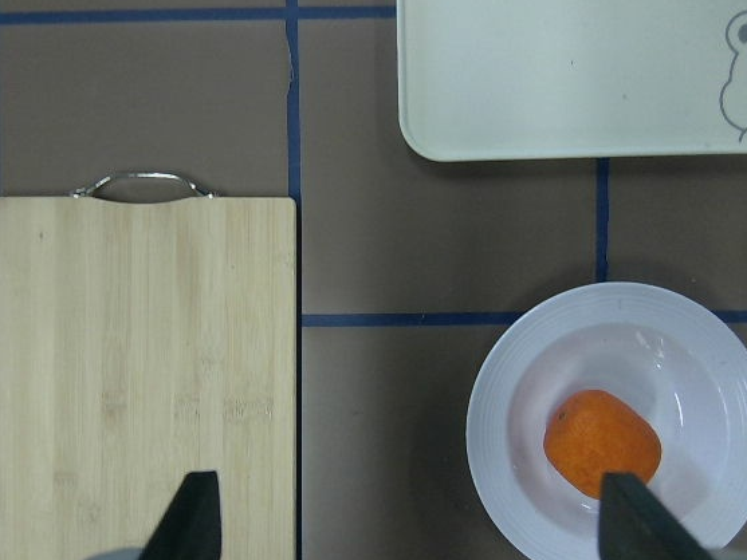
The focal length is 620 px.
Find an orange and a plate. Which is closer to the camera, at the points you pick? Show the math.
Orange: pixel (597, 436), depth: about 41.8 cm
Plate: pixel (639, 342), depth: about 46.2 cm
Compare the depths: 41.8 < 46.2
Closer: orange
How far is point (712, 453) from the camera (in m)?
0.460
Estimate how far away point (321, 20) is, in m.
0.490
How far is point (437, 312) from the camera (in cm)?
48.6
